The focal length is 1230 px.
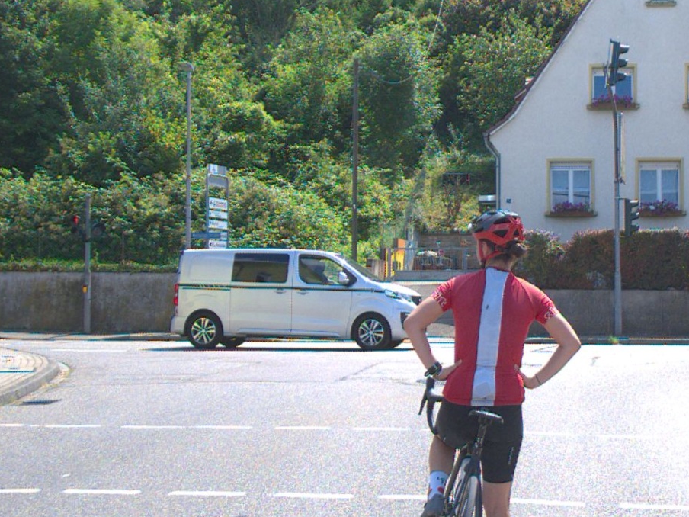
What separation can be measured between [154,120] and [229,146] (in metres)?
7.49

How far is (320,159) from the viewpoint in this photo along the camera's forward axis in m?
50.6

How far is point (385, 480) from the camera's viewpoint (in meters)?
8.69

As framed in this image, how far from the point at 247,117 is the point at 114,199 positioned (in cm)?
1215

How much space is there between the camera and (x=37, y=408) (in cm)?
1384

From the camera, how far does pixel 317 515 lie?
7.52 meters

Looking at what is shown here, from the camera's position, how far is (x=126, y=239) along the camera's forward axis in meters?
34.3

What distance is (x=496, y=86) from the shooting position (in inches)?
2368

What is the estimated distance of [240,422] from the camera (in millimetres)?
11961

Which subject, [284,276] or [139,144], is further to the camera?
[139,144]

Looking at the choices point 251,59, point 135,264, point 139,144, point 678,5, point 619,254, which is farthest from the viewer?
point 251,59

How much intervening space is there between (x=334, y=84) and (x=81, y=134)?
21392mm

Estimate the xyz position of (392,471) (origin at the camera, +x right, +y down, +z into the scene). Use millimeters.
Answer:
(351, 1481, 8981)

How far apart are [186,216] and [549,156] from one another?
10.5 m

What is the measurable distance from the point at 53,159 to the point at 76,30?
8.69 metres

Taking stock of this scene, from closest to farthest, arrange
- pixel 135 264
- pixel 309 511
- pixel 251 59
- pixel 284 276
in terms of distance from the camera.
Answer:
pixel 309 511 < pixel 284 276 < pixel 135 264 < pixel 251 59

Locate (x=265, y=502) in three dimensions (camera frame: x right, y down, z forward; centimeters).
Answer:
(-50, 150, 803)

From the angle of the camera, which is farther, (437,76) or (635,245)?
(437,76)

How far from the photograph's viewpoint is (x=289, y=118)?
53.5m

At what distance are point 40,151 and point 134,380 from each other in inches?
1091

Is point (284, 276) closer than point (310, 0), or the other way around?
point (284, 276)

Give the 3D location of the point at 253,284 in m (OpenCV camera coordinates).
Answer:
(-1.73, 0.47, 23.90)

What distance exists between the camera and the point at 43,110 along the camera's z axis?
4401 centimetres
